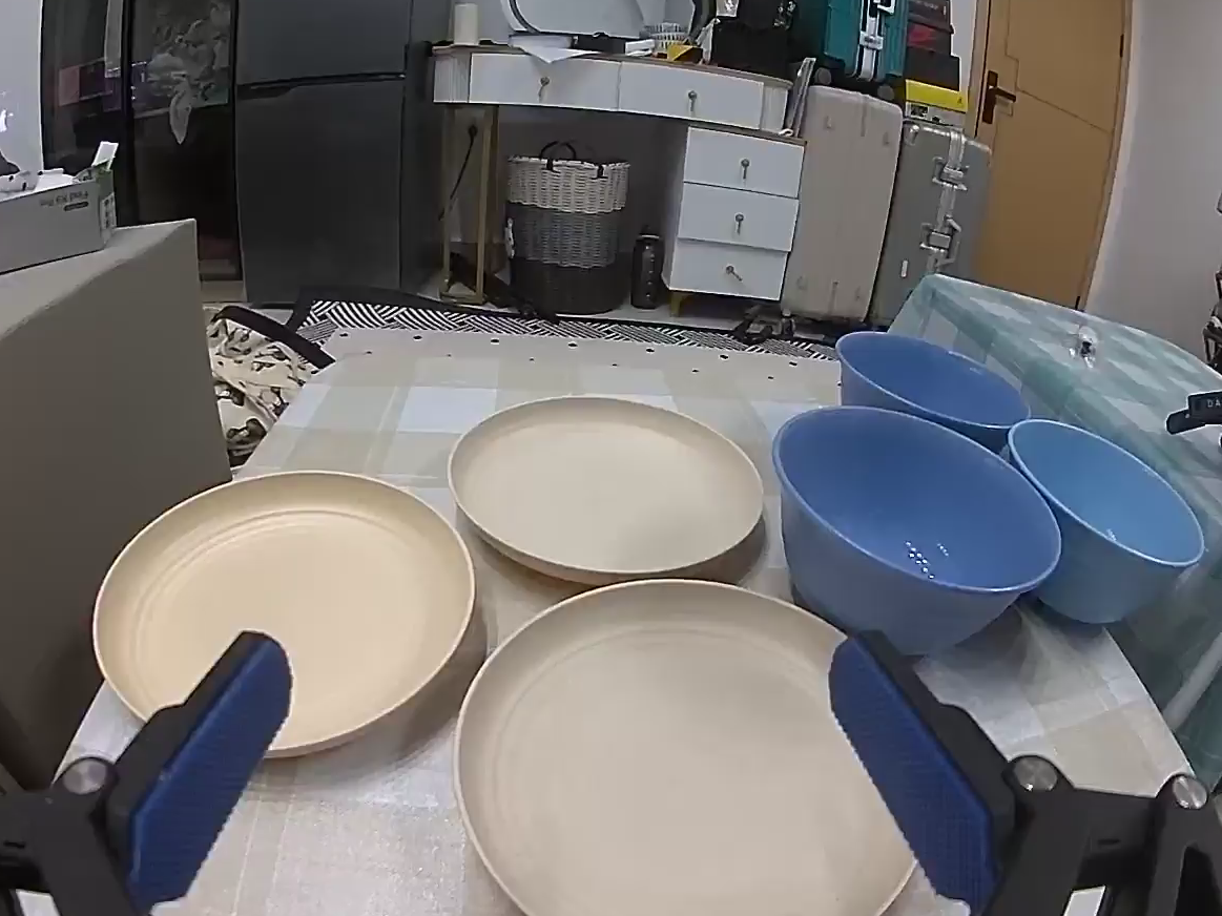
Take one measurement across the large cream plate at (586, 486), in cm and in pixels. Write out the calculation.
Real span ≈ 19.5 cm
Opposite edges: (452, 490), (762, 490)
Span in pixels = 762 - 452 = 310 px
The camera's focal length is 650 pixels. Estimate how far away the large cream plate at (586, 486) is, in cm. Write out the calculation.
Depth = focal length × real span / span in pixels = 650 × 19.5 / 310 = 40.9 cm
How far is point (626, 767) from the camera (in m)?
0.239
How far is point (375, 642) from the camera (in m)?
0.294
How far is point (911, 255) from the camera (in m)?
1.655
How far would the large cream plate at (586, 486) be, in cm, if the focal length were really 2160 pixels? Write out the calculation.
Depth = focal length × real span / span in pixels = 2160 × 19.5 / 310 = 135.9 cm
